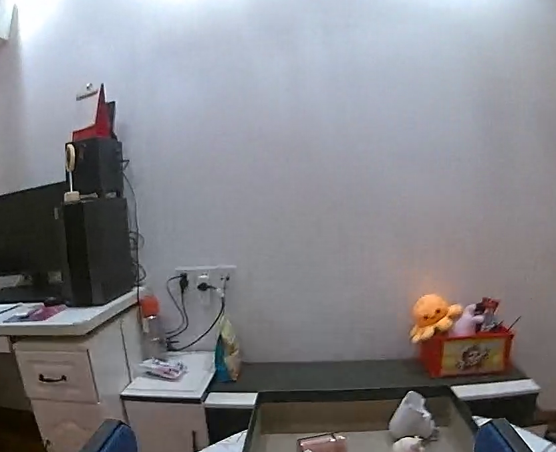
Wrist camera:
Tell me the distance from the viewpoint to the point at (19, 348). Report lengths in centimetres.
106.3cm
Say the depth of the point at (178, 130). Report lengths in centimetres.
155.0cm
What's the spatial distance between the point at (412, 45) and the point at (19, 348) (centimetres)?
175.9cm
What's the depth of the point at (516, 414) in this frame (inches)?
43.6in
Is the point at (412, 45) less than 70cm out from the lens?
nope
